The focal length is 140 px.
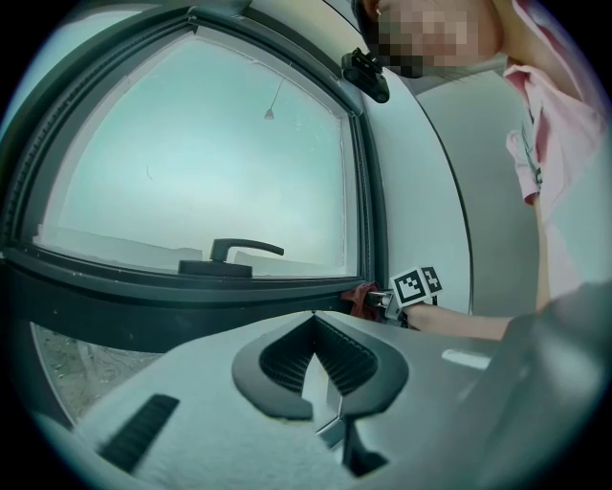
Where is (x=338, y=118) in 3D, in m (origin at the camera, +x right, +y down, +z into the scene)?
(0.137, -0.602, 0.552)

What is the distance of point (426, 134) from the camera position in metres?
0.396

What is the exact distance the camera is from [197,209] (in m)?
0.217

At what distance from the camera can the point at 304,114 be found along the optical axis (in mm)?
405

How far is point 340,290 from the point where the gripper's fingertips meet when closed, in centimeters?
24.8

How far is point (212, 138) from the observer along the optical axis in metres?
0.230

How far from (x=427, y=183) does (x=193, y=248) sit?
675mm

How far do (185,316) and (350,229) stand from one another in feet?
1.586

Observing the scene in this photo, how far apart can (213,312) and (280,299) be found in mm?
106

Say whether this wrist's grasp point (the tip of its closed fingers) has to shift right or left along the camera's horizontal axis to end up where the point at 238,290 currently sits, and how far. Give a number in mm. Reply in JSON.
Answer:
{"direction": "left", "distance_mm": 115}

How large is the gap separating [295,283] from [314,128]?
0.510 meters

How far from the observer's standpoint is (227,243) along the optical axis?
0.218 meters

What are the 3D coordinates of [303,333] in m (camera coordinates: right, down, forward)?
(-0.005, 0.061, 0.090)

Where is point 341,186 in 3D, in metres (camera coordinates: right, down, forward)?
(0.115, -0.213, 0.499)

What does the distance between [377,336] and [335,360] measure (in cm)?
3.6

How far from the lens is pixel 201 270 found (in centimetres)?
18.5

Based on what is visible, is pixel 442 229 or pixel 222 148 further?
pixel 442 229

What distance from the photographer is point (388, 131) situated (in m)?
0.514

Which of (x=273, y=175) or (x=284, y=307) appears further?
(x=273, y=175)

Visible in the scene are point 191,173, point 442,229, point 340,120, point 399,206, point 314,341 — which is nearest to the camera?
point 314,341

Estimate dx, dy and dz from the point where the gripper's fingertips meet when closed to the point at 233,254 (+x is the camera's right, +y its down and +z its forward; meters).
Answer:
(-0.152, -0.035, 0.144)

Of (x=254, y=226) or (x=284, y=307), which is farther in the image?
(x=254, y=226)

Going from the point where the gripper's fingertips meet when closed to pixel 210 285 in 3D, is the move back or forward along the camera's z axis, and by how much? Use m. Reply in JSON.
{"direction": "forward", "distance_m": 0.065}

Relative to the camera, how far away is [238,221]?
0.266 meters

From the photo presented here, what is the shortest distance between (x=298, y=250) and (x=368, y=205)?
0.298m

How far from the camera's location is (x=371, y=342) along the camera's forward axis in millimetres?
63

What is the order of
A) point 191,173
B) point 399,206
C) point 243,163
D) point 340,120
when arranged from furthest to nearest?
point 340,120, point 399,206, point 243,163, point 191,173
